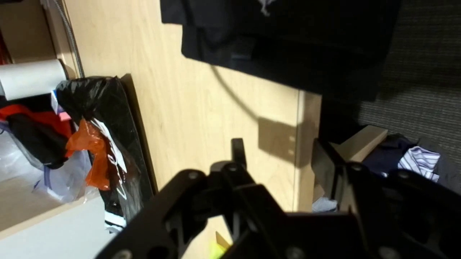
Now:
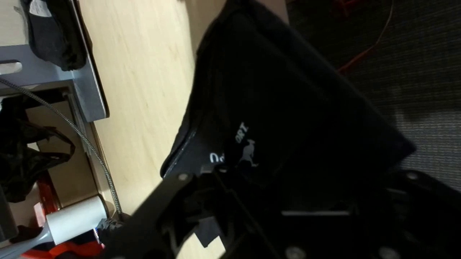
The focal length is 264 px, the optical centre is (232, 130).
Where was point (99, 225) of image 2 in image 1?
[59, 85]
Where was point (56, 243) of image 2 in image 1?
[7, 98]
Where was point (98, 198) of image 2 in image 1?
[57, 61]
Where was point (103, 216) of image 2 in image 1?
[63, 79]
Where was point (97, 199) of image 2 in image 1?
[55, 62]
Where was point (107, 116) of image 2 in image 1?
out of view
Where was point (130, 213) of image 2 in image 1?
[95, 74]
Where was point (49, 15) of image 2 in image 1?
out of view
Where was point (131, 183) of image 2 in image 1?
[100, 29]
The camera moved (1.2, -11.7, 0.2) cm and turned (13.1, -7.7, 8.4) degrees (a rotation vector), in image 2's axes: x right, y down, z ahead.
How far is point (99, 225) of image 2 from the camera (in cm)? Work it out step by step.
In image 1: (59, 85)
Lens distortion: small
Corrected for the turn = (59, 85) rotated by (-13.1, 7.7, -8.4) degrees = (106, 168)
Parallax in y = 168 − 225 = -57 px
Pixels from centre = 168 − 130 = 38 px
Depth = (focal length × move down − pixels from centre × move ahead) ÷ parallax = (264 × (-11.7) − 38 × 0.2) ÷ (-57) = (-3088.8 − 7.6) ÷ (-57) = -3096.4 ÷ (-57) = 54.3 cm
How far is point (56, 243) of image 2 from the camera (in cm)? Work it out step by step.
In image 1: (7, 98)
Lens distortion: small
Corrected for the turn = (7, 98) rotated by (-13.1, 7.7, -8.4) degrees = (62, 187)
Parallax in y = 187 − 243 = -56 px
Pixels from centre = 187 − 130 = 57 px
Depth = (focal length × move down − pixels from centre × move ahead) ÷ parallax = (264 × (-11.7) − 57 × 0.2) ÷ (-56) = (-3088.8 − 11.4) ÷ (-56) = -3100.2 ÷ (-56) = 55.4 cm
